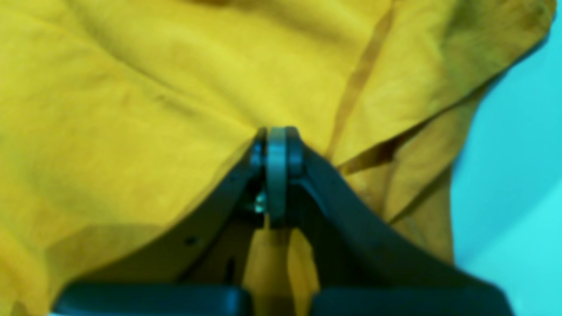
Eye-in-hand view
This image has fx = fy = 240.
**Question:** Depth reading at the point at (293, 278) in millimeters? Digits only.
**Answer:** 118

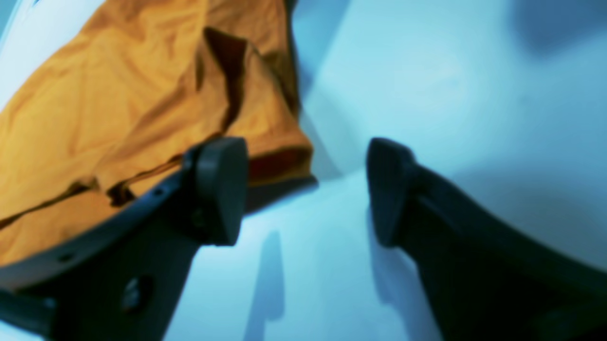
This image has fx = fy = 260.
**Question:** Depth reading at the point at (556, 41) in millimeters? Digits only.
**Answer:** 133

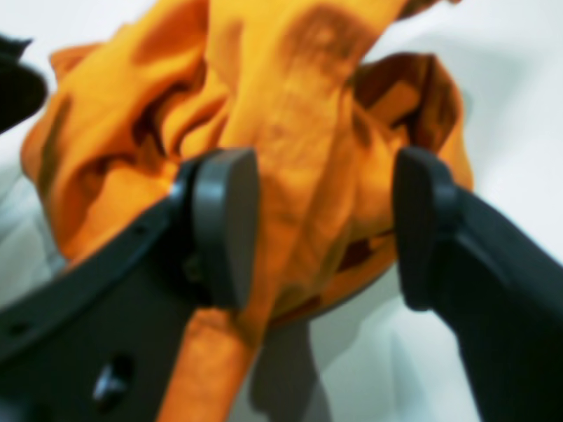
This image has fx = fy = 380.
**Question:** Depth reading at the point at (358, 327) in millimeters? Digits only.
**Answer:** 164

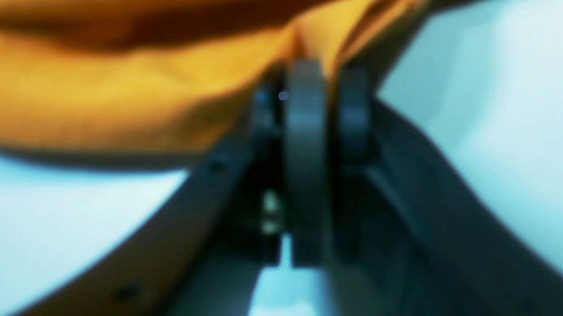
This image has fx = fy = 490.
**Question:** Depth reading at the point at (7, 221) in millimeters? Digits only.
**Answer:** 139

